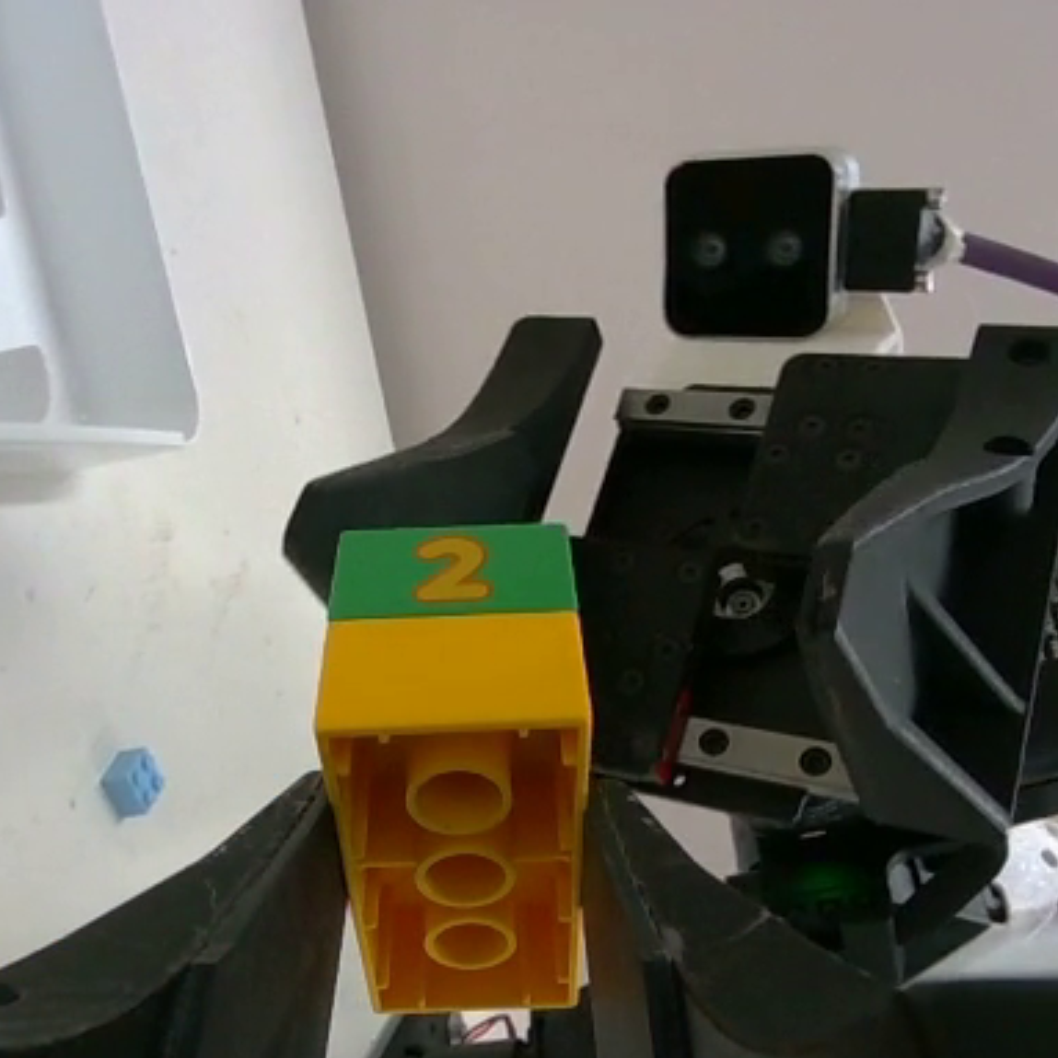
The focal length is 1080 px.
### What's the distance between the green brick at pixel [470, 567] and the yellow lego brick at pixel [451, 719]?
about 2.7cm

### What would a ruler say the green brick at pixel [470, 567] is, lengthwise?
about 3.0cm

